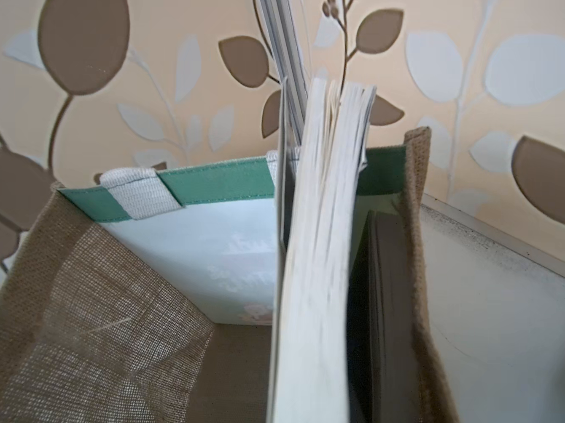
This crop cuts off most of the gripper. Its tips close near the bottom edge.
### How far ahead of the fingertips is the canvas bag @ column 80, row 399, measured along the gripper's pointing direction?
roughly 65 mm

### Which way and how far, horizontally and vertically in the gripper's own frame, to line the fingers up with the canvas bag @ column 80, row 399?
left: 156 mm; down: 90 mm

